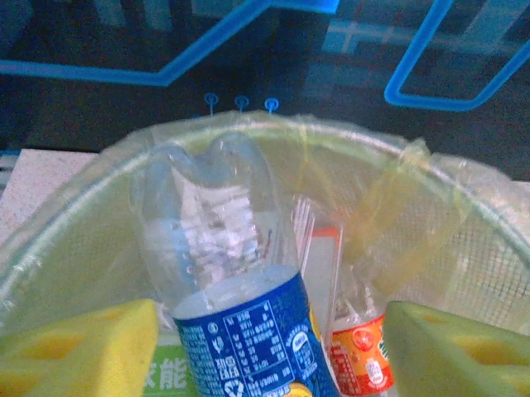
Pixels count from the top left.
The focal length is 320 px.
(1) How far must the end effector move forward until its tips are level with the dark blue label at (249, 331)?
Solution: About 1 centimeter.
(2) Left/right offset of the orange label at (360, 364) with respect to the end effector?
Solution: Should be 6 centimeters right.
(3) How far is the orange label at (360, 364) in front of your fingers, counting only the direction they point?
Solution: The orange label at (360, 364) is 7 centimeters ahead.
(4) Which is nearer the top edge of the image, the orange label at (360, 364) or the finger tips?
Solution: The finger tips are closer to the top edge than the orange label at (360, 364).
